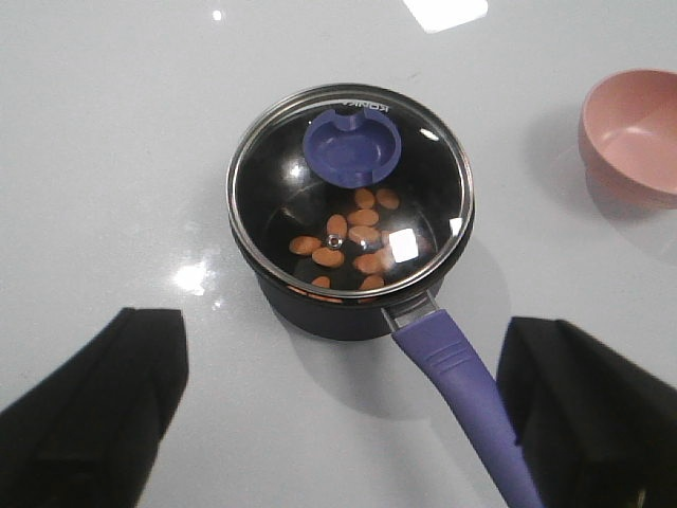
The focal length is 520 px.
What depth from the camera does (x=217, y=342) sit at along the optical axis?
401mm

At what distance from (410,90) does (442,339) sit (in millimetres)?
310

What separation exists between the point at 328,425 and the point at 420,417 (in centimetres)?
6.6

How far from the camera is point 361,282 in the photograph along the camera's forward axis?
32.8 centimetres

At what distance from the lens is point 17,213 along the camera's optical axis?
0.462 meters

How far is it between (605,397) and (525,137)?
45.7 centimetres

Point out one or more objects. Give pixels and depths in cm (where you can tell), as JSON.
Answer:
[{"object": "ham", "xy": [363, 233], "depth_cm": 34.8}, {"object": "lid", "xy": [350, 189]}]

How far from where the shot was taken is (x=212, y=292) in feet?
1.385

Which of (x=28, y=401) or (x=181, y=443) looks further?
(x=181, y=443)

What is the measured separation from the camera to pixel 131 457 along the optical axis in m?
0.077

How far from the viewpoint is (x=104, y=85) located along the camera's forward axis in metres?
0.542

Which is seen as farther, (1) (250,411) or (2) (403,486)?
(1) (250,411)

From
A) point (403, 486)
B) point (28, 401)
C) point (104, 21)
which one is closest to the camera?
point (28, 401)

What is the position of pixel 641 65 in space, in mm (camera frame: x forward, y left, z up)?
(549, -317, 174)

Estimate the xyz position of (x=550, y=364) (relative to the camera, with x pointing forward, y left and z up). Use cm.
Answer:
(8.7, -3.5, -2.2)

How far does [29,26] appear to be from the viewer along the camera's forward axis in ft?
1.934

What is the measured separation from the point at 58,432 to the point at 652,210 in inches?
19.56

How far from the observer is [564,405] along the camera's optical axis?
0.261 ft
